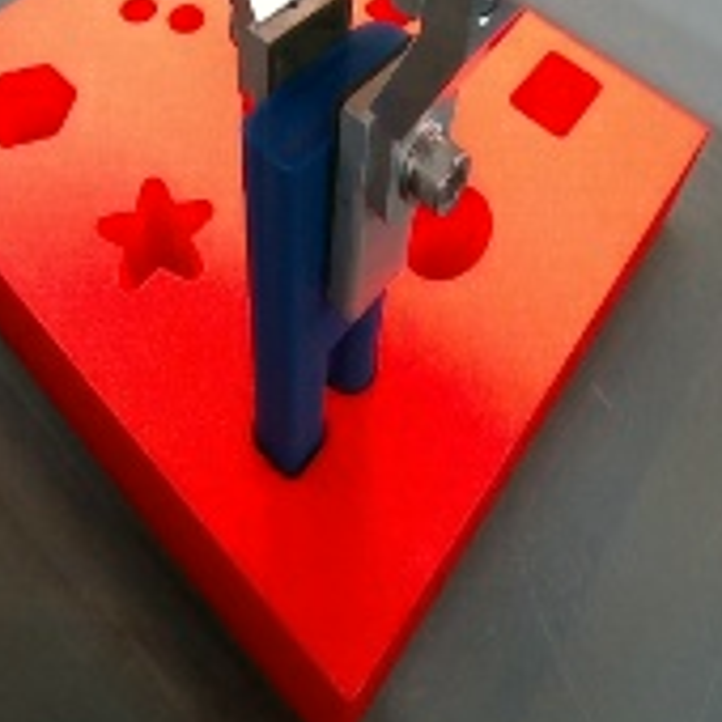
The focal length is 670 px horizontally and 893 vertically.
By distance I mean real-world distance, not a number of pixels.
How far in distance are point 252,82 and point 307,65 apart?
1.2cm

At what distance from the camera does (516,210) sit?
0.23m

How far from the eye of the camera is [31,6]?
0.25 m

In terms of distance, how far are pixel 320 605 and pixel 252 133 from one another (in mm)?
87

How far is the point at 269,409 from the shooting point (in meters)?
0.17

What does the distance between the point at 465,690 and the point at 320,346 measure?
101mm

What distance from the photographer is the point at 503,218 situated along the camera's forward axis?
22.9 centimetres

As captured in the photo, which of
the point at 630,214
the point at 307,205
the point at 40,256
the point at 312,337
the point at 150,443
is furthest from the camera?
the point at 630,214

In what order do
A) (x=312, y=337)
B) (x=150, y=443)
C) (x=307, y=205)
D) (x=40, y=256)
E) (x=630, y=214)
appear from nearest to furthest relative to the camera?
(x=307, y=205), (x=312, y=337), (x=150, y=443), (x=40, y=256), (x=630, y=214)

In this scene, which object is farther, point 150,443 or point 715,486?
point 715,486

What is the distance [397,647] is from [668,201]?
0.16m

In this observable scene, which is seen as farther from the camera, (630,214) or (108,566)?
(630,214)

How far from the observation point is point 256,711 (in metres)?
0.18

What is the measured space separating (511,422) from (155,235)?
0.12 metres

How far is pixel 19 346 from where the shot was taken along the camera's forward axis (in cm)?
22.2

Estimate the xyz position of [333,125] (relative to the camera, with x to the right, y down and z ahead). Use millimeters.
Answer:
(-5, -34, 127)

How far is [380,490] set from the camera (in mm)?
178

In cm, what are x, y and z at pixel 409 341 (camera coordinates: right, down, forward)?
(1.4, -0.4, 20.1)

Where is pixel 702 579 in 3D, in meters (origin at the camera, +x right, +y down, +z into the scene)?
(0.114, 0.055, 0.235)

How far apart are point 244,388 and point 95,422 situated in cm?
5.0

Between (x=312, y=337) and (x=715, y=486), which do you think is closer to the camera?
(x=312, y=337)

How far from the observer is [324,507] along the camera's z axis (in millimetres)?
174

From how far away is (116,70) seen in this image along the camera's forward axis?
9.50 inches
